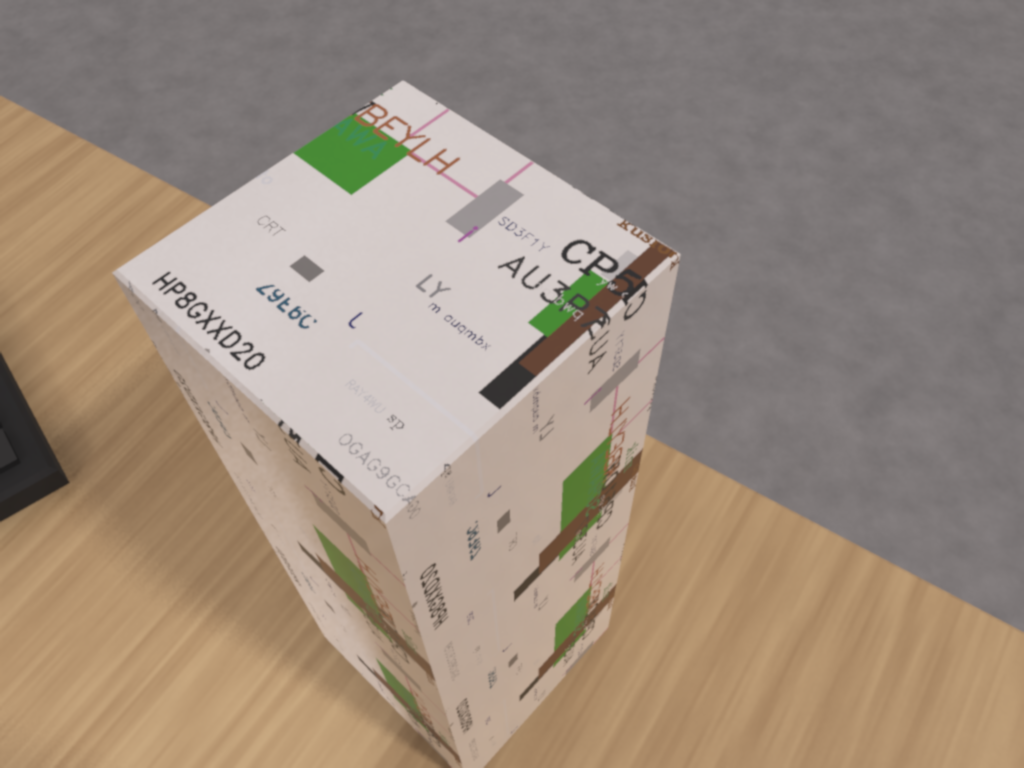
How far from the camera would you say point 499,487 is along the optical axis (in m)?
0.151

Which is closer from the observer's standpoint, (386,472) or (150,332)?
(386,472)

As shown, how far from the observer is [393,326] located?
144 mm

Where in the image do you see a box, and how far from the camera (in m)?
(424, 400), 0.136 m

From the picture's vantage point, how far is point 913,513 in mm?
1288

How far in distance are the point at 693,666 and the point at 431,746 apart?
88 mm

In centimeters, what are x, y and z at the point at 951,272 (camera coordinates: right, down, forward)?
(73.6, -18.7, 153.1)

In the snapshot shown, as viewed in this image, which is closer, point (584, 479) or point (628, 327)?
point (628, 327)

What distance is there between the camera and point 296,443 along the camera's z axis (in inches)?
5.29

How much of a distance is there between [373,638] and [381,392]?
3.93 inches

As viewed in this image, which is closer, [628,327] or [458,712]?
[628,327]

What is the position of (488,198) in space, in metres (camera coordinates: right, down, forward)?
(-0.004, -0.032, 0.159)

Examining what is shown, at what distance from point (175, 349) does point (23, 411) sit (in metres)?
0.228

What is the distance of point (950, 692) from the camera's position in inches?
11.52

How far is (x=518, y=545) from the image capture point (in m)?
0.178

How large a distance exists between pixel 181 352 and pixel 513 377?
0.058 metres

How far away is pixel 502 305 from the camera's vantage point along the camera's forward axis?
14.6 centimetres

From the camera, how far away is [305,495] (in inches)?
6.19
